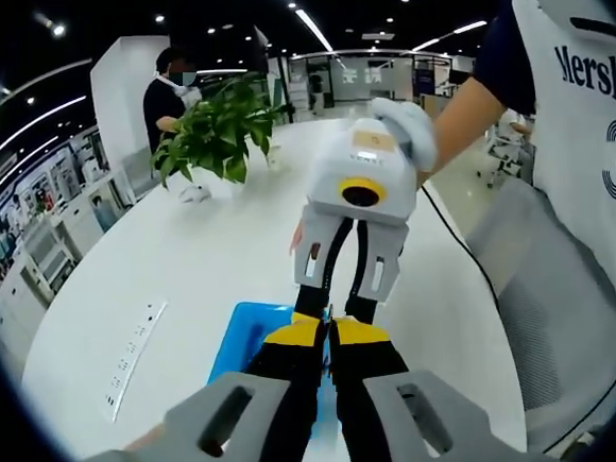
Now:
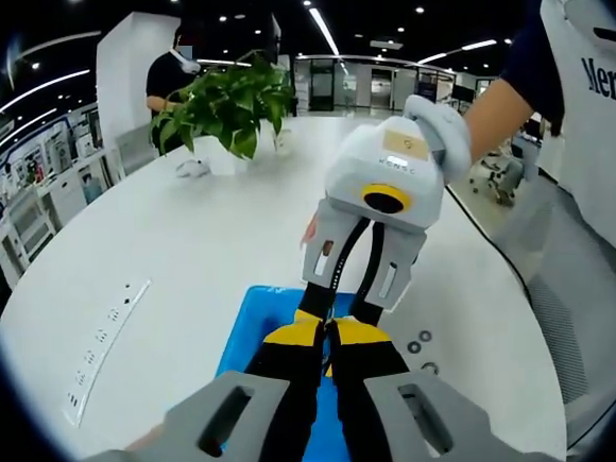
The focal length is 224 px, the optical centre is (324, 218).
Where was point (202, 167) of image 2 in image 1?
[202, 192]
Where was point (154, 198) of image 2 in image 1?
[163, 224]
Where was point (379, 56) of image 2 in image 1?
[373, 48]
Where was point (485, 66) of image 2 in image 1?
[479, 47]
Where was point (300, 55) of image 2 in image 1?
[294, 56]
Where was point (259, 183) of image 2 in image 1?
[253, 203]
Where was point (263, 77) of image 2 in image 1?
[246, 103]
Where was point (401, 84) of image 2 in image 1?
[399, 73]
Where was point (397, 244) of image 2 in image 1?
moved
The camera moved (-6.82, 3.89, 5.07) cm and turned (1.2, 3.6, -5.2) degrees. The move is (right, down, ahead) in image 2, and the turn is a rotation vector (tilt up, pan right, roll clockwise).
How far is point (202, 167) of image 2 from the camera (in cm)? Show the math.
Match in image 1: (202, 192)
Lens distortion: too large to triangulate
Estimated depth ≈ 59.0 cm
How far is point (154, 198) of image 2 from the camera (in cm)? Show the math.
Match in image 1: (163, 224)
Lens distortion: too large to triangulate
Estimated depth ≈ 48.6 cm
